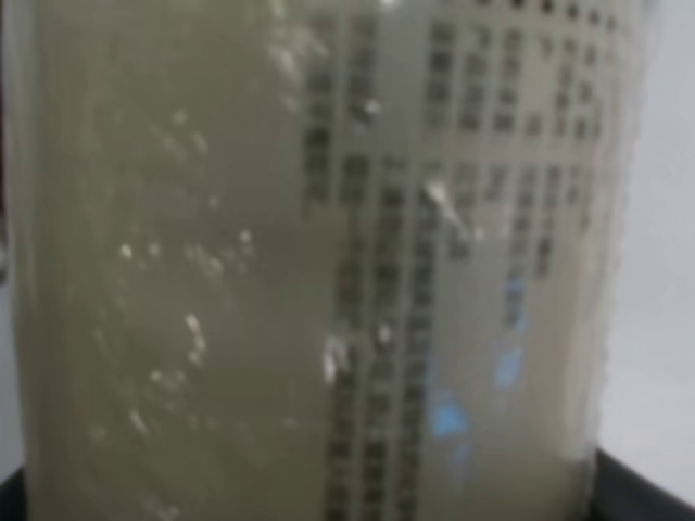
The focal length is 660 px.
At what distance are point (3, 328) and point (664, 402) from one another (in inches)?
9.66

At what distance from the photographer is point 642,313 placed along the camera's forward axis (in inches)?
9.00

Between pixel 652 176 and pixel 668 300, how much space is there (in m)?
0.042

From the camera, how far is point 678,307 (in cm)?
22.7

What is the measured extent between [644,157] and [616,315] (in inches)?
2.11

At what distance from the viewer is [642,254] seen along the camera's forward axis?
22.7cm

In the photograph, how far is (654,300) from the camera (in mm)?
228

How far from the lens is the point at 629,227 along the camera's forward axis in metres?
0.227

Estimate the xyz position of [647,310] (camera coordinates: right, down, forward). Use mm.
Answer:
(100, 12, 228)

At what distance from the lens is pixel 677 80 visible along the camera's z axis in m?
0.220

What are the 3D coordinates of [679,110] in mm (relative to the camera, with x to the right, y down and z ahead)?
(107, -54, 221)

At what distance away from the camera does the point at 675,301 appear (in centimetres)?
22.7

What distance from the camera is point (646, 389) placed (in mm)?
231

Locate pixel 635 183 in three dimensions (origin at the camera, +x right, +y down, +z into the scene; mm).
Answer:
(94, -30, 225)

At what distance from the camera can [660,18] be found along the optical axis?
21.9 centimetres
